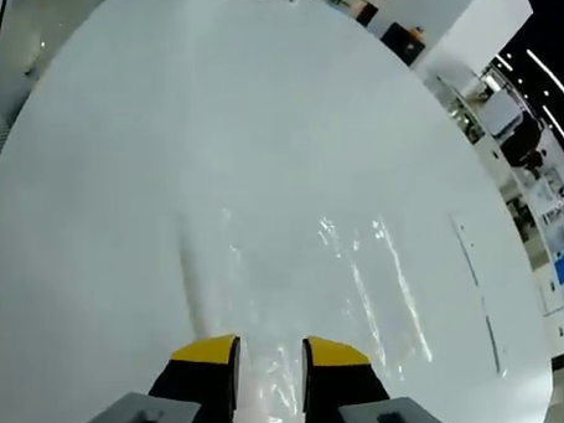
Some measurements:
How far does point (x=52, y=135) lie from the point of view of this shot? Report lengths in cm.
15.3 cm

Work out how far point (x=425, y=27) is from the camera's viewpoint. Report lengths in cm.
182.7 cm

Tell me how far it is between point (x=52, y=135) and point (x=425, y=27). Report lengths in cm.
293.7 cm

At what distance from the camera does point (x=232, y=369) appear? Report lengths in cm.
7.8 cm

So how far away from us is point (x=141, y=243) in this picture? Report lengths in cm.
15.5 cm

